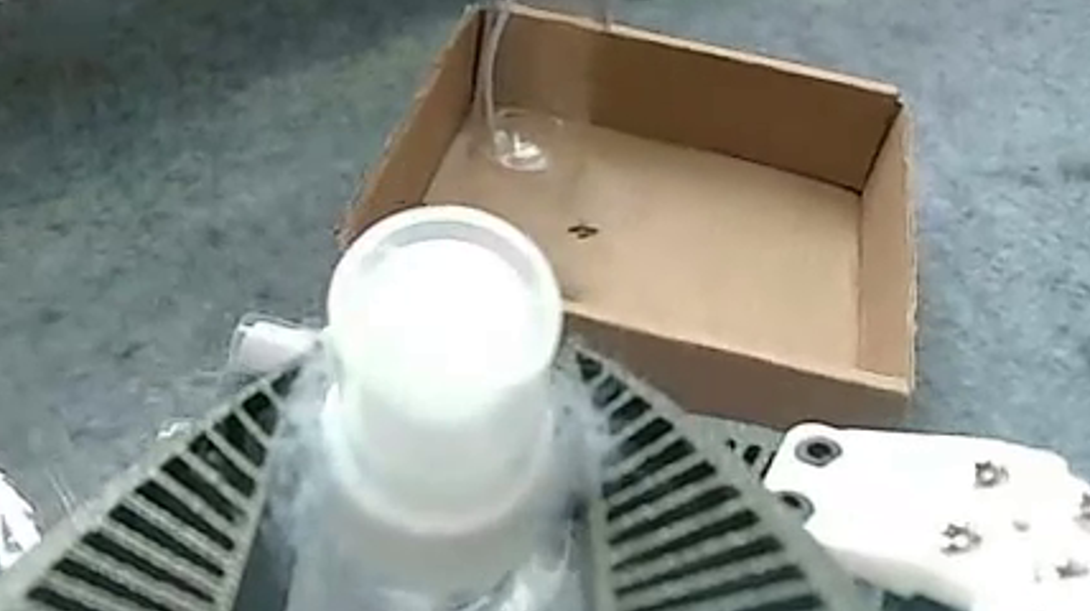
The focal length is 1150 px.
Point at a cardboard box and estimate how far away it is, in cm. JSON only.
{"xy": [724, 235], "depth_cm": 38.3}
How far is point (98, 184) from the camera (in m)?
0.39
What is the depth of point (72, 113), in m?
0.42
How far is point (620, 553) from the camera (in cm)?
9.5
